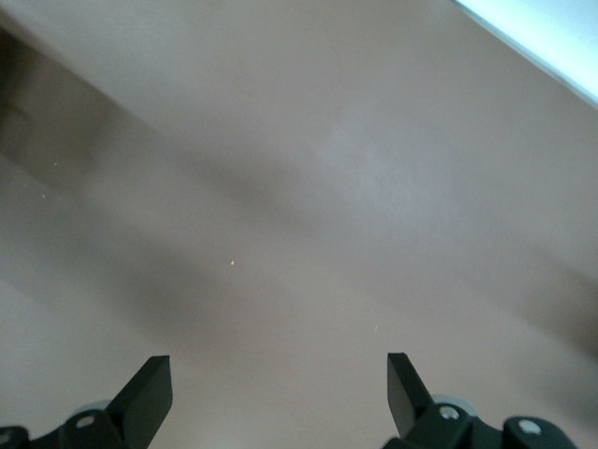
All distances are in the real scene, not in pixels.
1. Kindly provide the distance between the spot at (184, 396) and the spot at (373, 319).
34.0 centimeters
2. What is the depth value of the spot at (79, 48)?
53.7 centimeters
3. What depth does the camera see the spot at (176, 439) at?
62.7 centimeters
